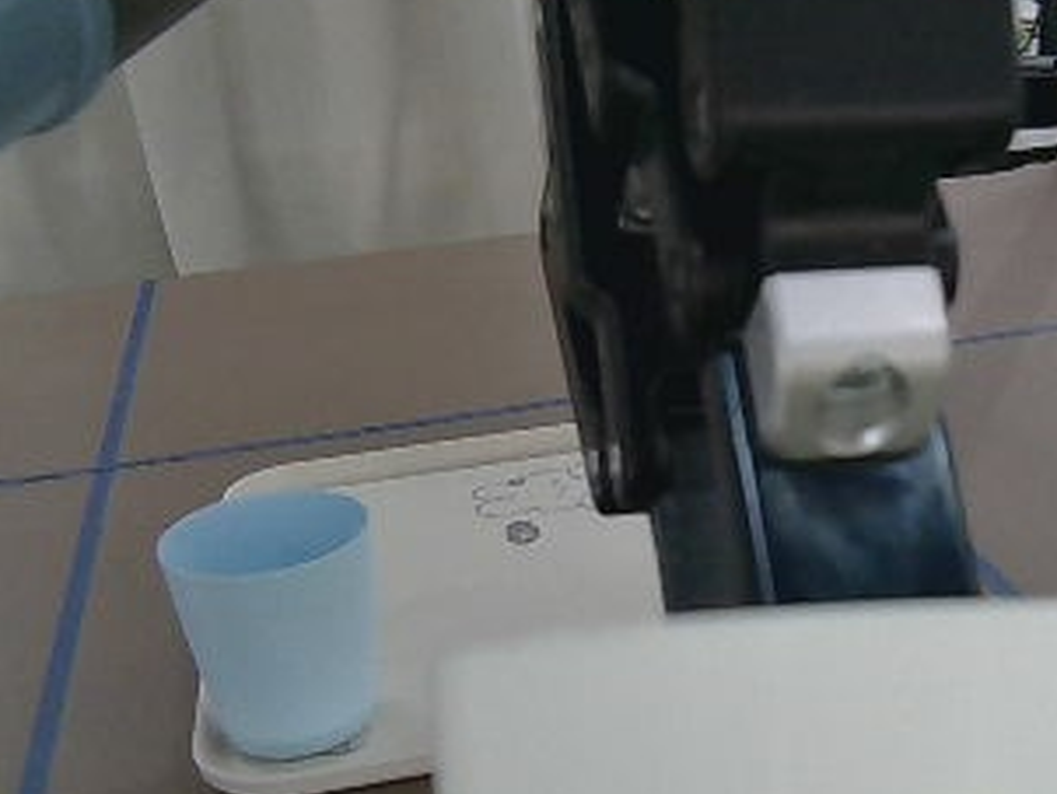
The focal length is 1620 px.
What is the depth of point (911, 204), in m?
0.172
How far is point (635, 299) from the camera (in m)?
0.229
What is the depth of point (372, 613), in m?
0.616
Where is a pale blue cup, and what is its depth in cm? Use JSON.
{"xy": [274, 585], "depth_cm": 57.0}
